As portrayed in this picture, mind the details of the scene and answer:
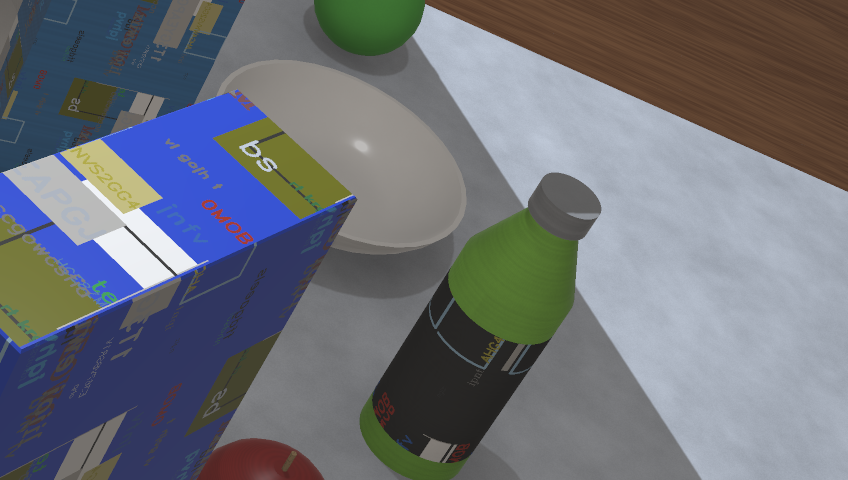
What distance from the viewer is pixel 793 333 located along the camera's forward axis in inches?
47.02

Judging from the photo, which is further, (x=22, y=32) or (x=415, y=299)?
(x=415, y=299)

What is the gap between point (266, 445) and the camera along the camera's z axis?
2.724 feet

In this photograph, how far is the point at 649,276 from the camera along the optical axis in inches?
46.03

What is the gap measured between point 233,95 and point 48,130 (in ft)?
0.89

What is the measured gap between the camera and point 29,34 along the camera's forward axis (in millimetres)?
911

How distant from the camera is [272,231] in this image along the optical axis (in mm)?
646

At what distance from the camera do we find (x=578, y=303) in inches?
43.92

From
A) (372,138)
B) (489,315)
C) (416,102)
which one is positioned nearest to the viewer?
(489,315)

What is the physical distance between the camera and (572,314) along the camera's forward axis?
1.10 m

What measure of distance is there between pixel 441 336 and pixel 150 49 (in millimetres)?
189

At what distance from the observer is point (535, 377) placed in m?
1.05

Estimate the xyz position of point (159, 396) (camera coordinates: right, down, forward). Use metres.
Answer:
(-0.089, 0.053, 0.667)

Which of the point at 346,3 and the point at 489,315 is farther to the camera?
the point at 346,3

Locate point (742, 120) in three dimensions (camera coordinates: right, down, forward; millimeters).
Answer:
(446, -167, 2782)

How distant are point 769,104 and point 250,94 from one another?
187.4cm

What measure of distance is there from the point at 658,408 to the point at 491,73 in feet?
0.93

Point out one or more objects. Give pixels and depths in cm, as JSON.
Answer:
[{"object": "bottle", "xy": [480, 334], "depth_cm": 89.1}]
